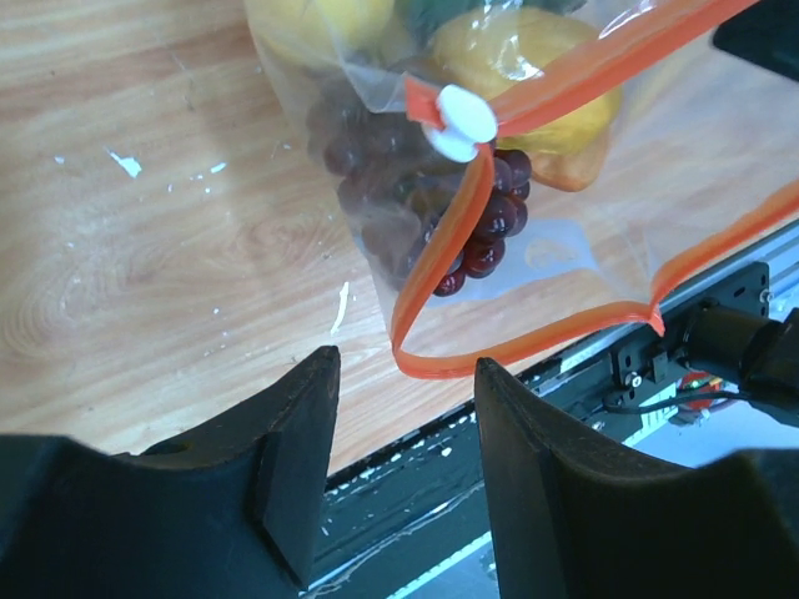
Prompt: If the robot collected items in top-down order as shown in the photo, which of the small white slider at 465,115 or the red zipper at 437,267 would be collected later?
Response: the red zipper

Prompt: Sweeping your gaze down the frame from its upper edge, which would you notice first, the red zipper at 437,267 or the small white slider at 465,115?
Response: the small white slider

